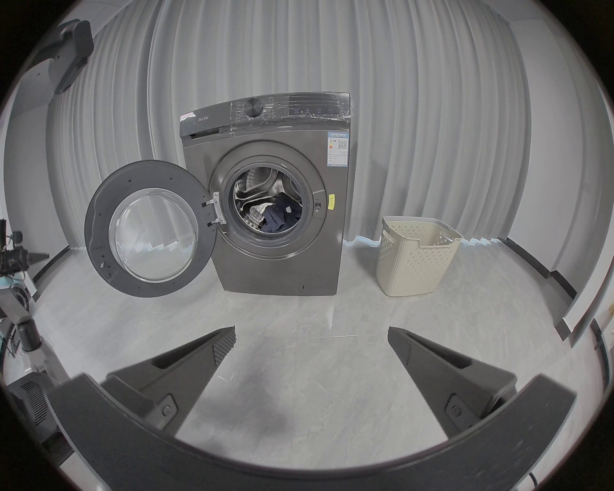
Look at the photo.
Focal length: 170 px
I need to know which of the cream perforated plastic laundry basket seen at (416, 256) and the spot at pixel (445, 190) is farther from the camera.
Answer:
the spot at pixel (445, 190)
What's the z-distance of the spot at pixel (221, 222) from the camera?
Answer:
61.4 cm
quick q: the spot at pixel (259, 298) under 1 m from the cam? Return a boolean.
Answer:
true
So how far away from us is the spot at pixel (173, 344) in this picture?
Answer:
52.6 cm
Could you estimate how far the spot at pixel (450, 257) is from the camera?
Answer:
65.3 cm
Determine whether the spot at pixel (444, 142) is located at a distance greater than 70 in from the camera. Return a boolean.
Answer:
false
